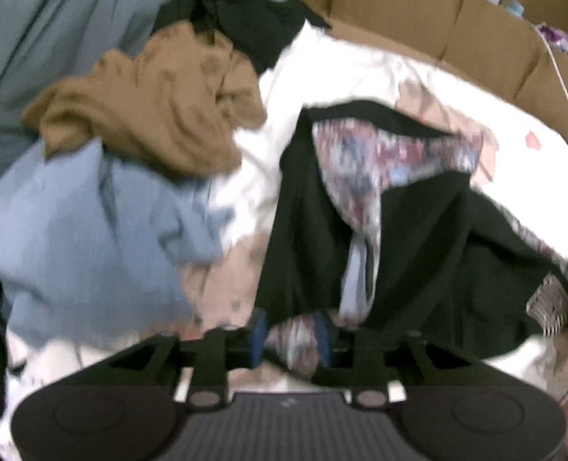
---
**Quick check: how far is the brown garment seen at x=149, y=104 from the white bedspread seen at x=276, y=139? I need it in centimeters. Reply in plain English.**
approx 17.7 centimeters

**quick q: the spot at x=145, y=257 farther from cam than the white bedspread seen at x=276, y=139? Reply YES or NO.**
NO.

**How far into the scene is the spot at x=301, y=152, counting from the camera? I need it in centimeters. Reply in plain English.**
Depth: 30.5 centimeters.

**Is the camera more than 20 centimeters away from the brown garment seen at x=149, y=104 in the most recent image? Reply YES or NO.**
YES.

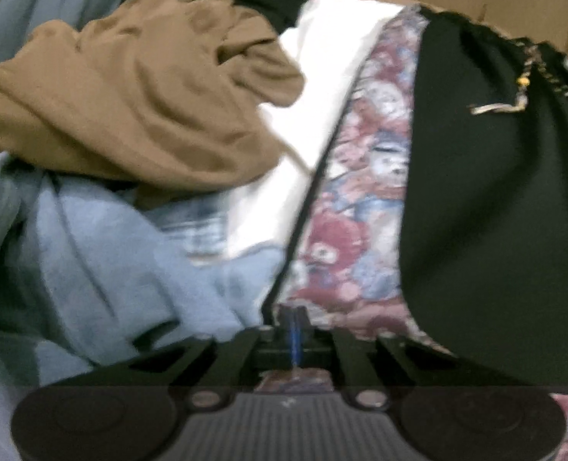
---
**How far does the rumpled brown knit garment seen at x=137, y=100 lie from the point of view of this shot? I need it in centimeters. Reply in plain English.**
I'd say 14.9 centimeters.

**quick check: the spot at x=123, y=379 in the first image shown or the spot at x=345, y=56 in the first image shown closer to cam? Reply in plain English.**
The closer one is the spot at x=123, y=379 in the first image shown.

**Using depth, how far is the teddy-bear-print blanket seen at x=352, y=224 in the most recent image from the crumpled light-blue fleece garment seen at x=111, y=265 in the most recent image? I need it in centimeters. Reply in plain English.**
It comes to 13.9 centimeters.

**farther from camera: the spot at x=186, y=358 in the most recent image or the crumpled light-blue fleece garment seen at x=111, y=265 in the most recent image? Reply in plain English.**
The crumpled light-blue fleece garment seen at x=111, y=265 in the most recent image is further away.

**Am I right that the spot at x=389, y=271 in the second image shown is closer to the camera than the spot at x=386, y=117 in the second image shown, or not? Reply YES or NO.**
YES.

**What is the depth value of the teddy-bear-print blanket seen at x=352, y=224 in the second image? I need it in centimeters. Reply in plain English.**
Its depth is about 16.7 centimeters.

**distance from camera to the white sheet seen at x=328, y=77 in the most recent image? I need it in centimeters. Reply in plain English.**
23.7 centimeters or so.

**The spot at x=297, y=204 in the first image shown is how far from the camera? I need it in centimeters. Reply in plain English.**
Around 29.2 centimeters.

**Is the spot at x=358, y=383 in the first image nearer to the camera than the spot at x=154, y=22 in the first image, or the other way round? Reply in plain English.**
It's the spot at x=358, y=383 in the first image.

